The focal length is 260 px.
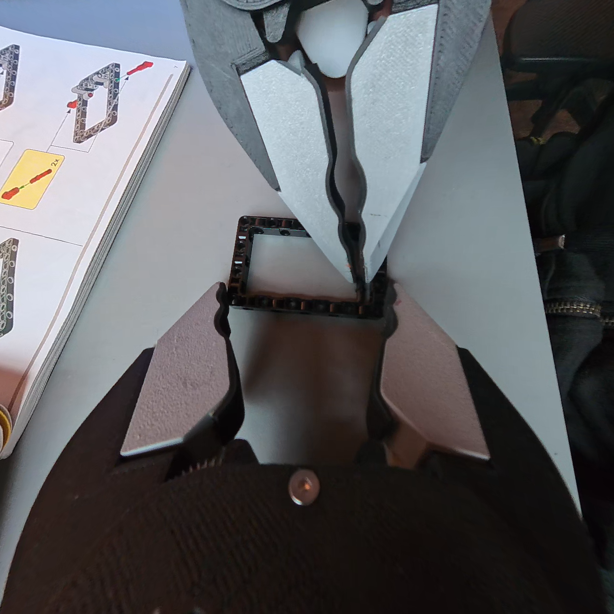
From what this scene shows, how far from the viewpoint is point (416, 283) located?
15.1 centimetres

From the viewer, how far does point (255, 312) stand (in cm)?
14.9

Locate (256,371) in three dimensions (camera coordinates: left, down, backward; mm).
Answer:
(28, 36, -142)

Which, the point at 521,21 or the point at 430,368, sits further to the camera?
the point at 521,21

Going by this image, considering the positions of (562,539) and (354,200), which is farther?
(354,200)

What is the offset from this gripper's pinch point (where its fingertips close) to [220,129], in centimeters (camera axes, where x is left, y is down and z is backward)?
(6.0, -10.9, -2.8)

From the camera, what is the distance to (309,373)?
0.463ft

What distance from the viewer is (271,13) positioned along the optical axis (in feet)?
0.26

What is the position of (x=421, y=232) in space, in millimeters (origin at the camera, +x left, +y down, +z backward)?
(-70, -46, -158)

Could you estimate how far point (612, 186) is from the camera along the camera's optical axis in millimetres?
154

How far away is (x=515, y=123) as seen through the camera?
2.949 feet

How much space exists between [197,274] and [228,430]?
0.11 meters

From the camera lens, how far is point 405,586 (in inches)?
1.53

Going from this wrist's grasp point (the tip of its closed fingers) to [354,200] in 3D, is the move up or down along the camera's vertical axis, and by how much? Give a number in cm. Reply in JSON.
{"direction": "up", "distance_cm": 5.3}

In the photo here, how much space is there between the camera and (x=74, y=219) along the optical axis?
161 millimetres

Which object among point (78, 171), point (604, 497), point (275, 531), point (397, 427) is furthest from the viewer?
point (78, 171)

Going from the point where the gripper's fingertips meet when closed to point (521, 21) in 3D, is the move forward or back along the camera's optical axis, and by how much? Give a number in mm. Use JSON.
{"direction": "forward", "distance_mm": 91}

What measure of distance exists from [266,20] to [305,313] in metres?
0.11

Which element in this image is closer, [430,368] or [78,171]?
[430,368]

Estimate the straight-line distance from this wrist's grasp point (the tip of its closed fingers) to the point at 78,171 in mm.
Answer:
168

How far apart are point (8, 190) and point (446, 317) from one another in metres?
0.29

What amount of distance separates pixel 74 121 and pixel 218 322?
0.663ft

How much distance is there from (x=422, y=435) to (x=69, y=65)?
12.65 inches

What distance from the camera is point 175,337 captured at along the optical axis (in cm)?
9.2

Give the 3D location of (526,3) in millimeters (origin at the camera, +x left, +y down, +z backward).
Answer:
(-211, -291, -247)

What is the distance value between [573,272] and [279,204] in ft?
0.58

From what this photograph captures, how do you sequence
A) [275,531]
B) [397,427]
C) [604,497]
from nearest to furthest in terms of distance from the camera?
[275,531] → [397,427] → [604,497]
